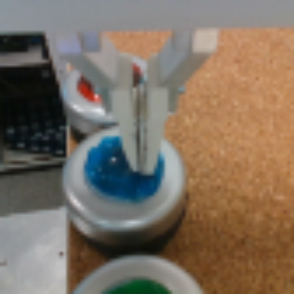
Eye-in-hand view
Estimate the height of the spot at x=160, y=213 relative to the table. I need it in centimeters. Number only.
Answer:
3.3
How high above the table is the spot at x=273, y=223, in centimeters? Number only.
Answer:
0.0
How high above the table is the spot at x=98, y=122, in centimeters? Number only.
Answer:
3.0
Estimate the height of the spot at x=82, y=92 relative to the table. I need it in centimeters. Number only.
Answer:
3.9
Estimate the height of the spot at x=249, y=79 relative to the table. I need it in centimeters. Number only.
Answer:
0.0
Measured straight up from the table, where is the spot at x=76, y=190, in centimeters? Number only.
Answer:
3.7
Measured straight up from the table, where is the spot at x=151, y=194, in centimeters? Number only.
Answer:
3.9
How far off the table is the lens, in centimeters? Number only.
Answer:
19.7
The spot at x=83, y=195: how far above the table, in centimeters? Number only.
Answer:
3.7
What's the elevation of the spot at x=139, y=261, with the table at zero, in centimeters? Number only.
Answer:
3.5
